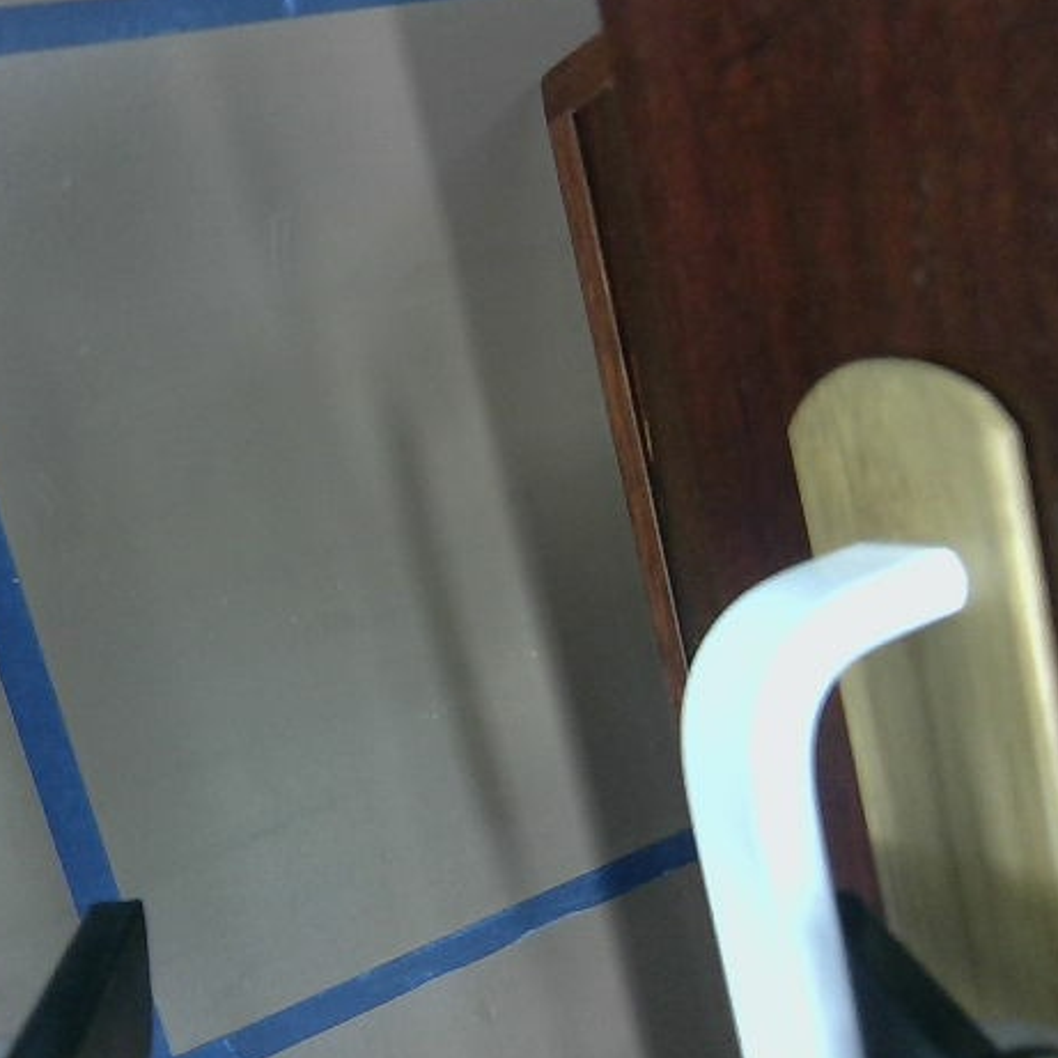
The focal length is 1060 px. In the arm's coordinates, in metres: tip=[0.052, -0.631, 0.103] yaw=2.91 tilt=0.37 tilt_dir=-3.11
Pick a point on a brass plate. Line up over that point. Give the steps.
Brass plate: pixel (907, 455)
Going straight down, the gripper lands at: (280, 768)
Gap right in the picture ≈ 0.042 m
Gap up in the picture ≈ 0.067 m
Picture right, in the arm's axes = (cos(yaw), sin(yaw)) = (cos(2.91), sin(2.91)) = (-0.973, 0.230)
Picture up, in the arm's axes = (-sin(yaw), cos(yaw)) = (-0.230, -0.973)
Move = gap right × picture right + gap up × picture up = 0.042 × (-0.973, 0.230) + 0.067 × (-0.230, -0.973) = (-0.056, -0.056) m
Target = tip + move = (0.052, -0.631) + (-0.056, -0.056) = (-0.004, -0.687) m
Distance to move = √((-0.056)² + (-0.056)²) = 0.079 m
Lined up to begin with (within 0.02 m)? 0.079 ≥ 0.02, so no
